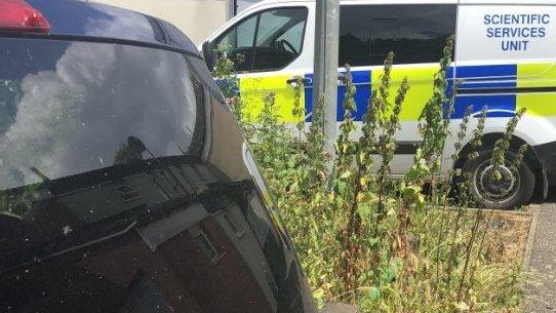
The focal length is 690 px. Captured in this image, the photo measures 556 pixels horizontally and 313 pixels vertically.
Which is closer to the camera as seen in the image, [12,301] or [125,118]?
[12,301]

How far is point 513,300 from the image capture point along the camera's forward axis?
4.39m

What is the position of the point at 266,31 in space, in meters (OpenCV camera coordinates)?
(-0.12, -1.35, 7.46)

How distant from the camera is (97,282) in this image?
1.19m

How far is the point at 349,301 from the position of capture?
3.56 m

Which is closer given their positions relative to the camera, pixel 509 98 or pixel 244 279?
pixel 244 279

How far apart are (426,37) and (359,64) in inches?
29.6

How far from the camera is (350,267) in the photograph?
12.0ft

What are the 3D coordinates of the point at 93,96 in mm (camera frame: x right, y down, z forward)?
(-360, -118, 1405)

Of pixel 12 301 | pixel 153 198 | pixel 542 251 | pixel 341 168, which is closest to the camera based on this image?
pixel 12 301

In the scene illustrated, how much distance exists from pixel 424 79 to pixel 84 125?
5995 mm

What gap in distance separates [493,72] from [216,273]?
597 centimetres

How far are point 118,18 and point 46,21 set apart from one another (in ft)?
0.90

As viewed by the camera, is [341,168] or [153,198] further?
[341,168]

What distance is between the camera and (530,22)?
673 cm

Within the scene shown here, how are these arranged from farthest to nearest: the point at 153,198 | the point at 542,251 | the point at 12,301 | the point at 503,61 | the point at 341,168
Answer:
the point at 503,61 → the point at 542,251 → the point at 341,168 → the point at 153,198 → the point at 12,301

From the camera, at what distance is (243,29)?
760 cm

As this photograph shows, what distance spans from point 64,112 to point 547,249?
206 inches

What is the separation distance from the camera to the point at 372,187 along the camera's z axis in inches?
146

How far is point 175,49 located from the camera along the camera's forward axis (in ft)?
5.68

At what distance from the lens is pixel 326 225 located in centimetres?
373

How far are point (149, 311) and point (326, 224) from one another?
8.37 feet

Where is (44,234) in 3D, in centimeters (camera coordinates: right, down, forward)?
(-38, 13, 118)
